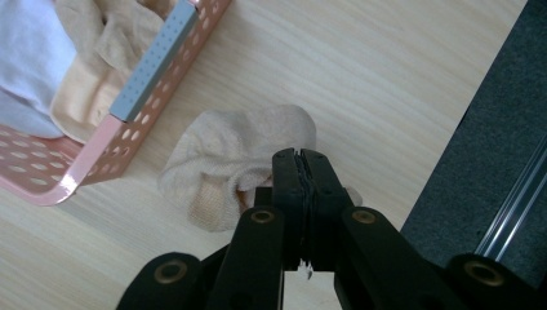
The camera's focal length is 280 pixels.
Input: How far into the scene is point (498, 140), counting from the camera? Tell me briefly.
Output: 0.942 m from the camera.
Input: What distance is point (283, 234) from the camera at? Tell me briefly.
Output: Its depth is about 0.066 m.
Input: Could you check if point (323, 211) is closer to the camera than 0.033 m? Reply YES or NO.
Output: NO
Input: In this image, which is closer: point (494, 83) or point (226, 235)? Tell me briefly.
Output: Point (226, 235) is closest.
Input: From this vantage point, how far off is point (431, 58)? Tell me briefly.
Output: It's about 0.252 m away.
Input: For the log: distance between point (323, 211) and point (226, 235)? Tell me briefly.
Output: Approximately 0.180 m.
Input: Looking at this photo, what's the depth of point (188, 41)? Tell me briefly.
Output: About 0.208 m.
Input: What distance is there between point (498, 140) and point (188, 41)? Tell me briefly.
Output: That's roughly 1.106 m.
